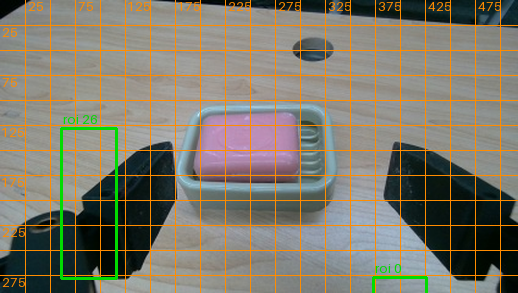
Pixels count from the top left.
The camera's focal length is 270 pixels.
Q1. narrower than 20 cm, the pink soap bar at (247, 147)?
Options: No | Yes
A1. Yes

